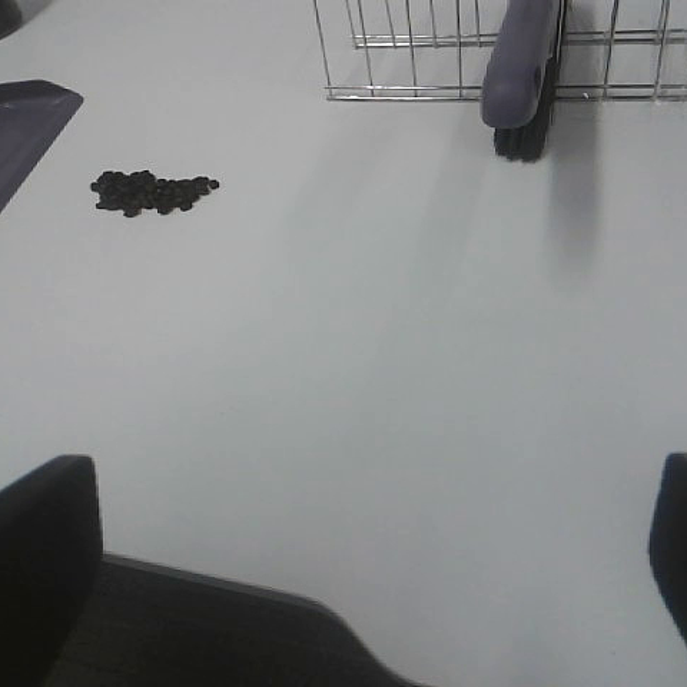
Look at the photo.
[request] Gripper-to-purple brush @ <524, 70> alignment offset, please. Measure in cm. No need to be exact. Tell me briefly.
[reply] Roughly 8 cm right and 6 cm up.
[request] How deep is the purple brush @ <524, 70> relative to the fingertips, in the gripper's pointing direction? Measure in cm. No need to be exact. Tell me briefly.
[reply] 27 cm or so.
